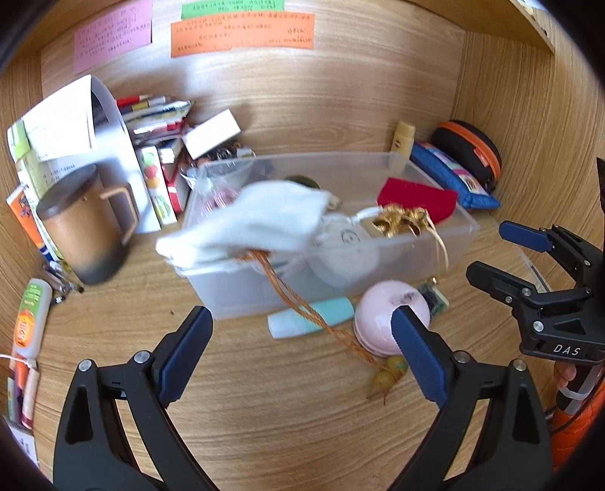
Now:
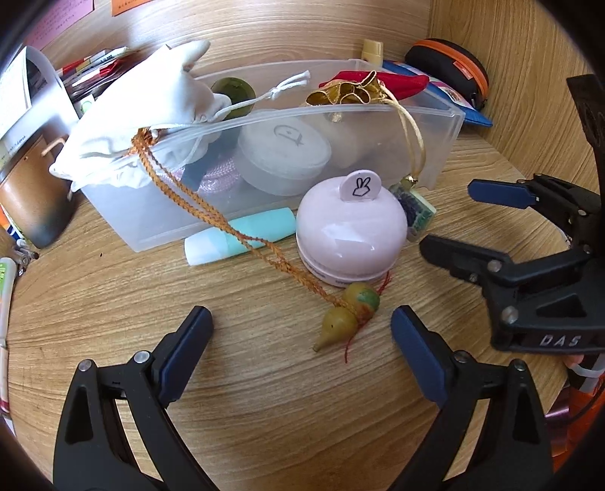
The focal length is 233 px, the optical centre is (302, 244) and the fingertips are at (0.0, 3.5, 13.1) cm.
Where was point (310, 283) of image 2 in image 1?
[365, 355]
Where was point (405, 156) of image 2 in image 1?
[433, 261]
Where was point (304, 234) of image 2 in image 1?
[361, 321]
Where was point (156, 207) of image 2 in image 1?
[239, 284]
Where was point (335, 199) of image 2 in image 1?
[384, 299]
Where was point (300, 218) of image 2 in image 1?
[359, 310]
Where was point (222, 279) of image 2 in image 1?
[298, 349]
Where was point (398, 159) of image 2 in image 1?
[426, 259]
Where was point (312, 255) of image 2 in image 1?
[366, 336]
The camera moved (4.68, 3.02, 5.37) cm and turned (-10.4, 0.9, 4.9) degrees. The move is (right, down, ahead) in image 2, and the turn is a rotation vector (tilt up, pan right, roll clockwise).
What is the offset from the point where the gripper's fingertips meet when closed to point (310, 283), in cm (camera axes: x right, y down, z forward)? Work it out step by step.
Match in image 1: (365, 355)
Lens distortion: too large to triangulate
Depth ≈ 12.5 cm
Right of the camera = (x - centre x) * depth / focal length = (310 - 302) * 12.5 / 233 = 0.4 cm
Down from the camera = (y - centre y) * depth / focal length = (283 - 244) * 12.5 / 233 = 2.1 cm
From the fingertips = (right, down, depth) - fingertips = (0.4, 2.1, 12.5) - (0.0, 3.5, 13.1) = (0.4, -1.4, -0.6) cm
Is that point where the fingertips would close? maybe
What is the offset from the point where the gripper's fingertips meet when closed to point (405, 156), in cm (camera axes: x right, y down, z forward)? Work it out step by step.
Match in image 1: (433, 261)
Lens distortion: too large to triangulate
Depth ≈ 14.4 cm
Right of the camera ≈ 7.2 cm
Down from the camera ≈ -6.2 cm
From the fingertips = (right, down, depth) - fingertips = (7.2, -6.2, 14.4) - (0.0, 3.5, 13.1) = (7.2, -9.7, 1.3) cm
Is that point where the fingertips would close? no
